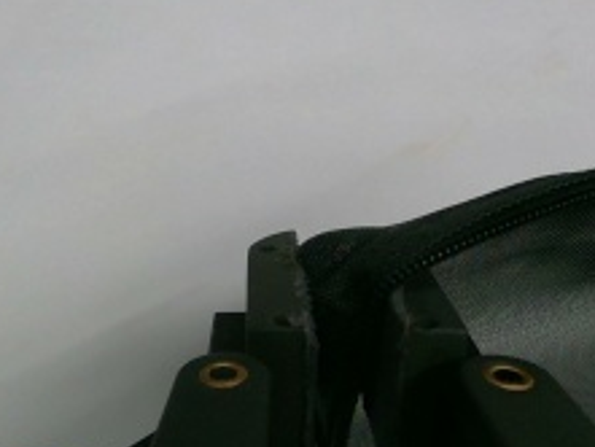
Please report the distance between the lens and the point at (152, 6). 8.9 inches
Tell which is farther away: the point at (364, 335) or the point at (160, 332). the point at (160, 332)
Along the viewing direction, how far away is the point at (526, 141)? 8.7 inches
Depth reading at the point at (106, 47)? 8.3 inches
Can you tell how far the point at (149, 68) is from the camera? 8.3 inches
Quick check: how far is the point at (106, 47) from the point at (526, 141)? 6.2 inches
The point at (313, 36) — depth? 9.1 inches
